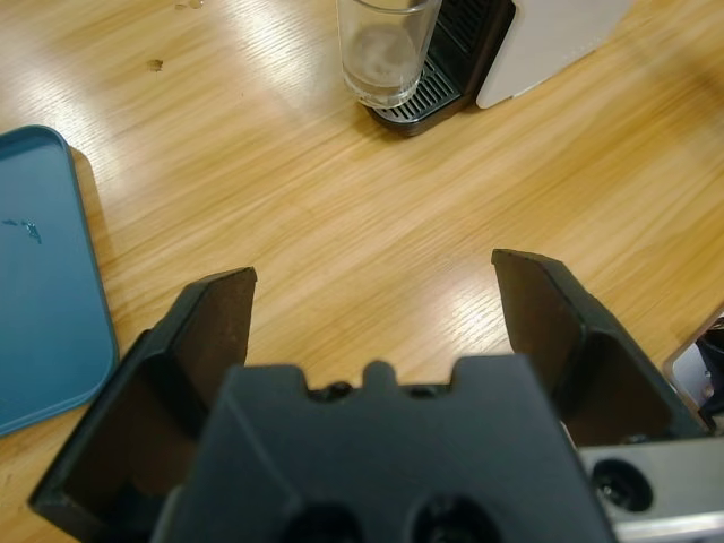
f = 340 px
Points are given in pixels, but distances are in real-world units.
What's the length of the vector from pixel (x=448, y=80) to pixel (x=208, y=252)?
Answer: 25.1 cm
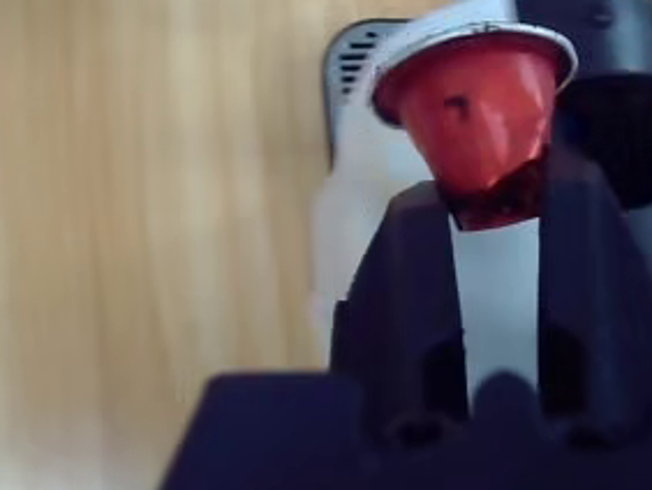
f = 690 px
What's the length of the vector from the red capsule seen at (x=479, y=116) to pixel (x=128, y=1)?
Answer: 30.7 cm
